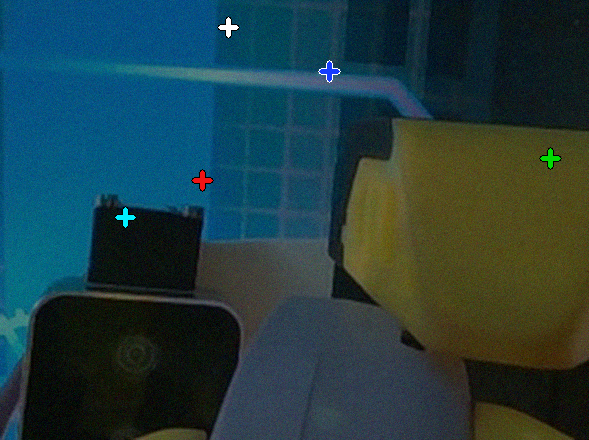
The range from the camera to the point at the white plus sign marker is seventy-three centimetres.
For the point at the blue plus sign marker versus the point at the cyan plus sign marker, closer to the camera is the point at the cyan plus sign marker.
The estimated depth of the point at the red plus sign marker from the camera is seventy-six centimetres.
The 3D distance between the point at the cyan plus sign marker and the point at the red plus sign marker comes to fifty-nine centimetres.
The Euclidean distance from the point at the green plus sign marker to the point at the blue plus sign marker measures sixty-five centimetres.
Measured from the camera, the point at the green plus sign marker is nine centimetres away.
